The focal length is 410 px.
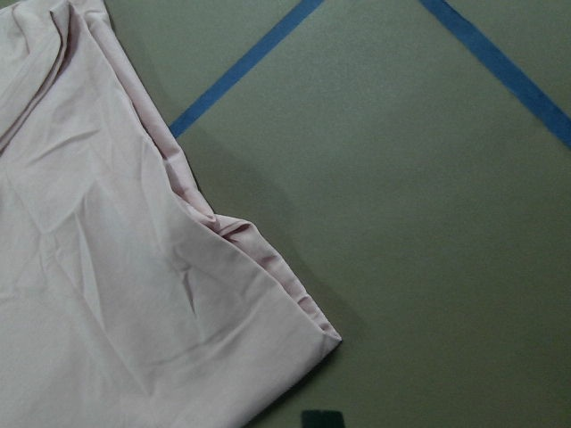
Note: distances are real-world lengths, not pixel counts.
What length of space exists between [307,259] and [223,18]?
156 millimetres

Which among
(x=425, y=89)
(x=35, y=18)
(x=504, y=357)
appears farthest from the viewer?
(x=35, y=18)

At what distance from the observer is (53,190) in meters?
0.280

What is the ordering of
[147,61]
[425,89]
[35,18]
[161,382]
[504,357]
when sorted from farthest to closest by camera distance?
1. [35,18]
2. [147,61]
3. [161,382]
4. [425,89]
5. [504,357]

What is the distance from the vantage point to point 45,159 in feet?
0.936

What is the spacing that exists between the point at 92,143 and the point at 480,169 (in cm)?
23.6

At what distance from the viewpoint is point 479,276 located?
0.194 metres

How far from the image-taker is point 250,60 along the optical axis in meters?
0.244

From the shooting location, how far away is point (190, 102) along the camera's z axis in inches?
10.02

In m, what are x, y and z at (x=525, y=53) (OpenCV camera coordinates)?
(0.115, -0.077, 0.198)

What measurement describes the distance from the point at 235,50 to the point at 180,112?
0.051 meters

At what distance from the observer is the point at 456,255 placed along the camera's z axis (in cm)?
19.9

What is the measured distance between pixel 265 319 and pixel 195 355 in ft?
0.157

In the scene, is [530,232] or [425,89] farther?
[425,89]

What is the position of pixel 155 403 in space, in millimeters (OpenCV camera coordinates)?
(-76, 111, 240)

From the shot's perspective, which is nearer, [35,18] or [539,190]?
[539,190]

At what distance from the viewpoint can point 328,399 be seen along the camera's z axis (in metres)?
0.210

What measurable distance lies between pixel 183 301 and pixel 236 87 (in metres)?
0.130

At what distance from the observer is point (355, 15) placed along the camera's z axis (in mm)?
226

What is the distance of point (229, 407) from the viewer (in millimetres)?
225

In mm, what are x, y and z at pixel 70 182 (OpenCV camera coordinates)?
(-145, -20, 276)

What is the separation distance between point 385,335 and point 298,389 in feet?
0.178
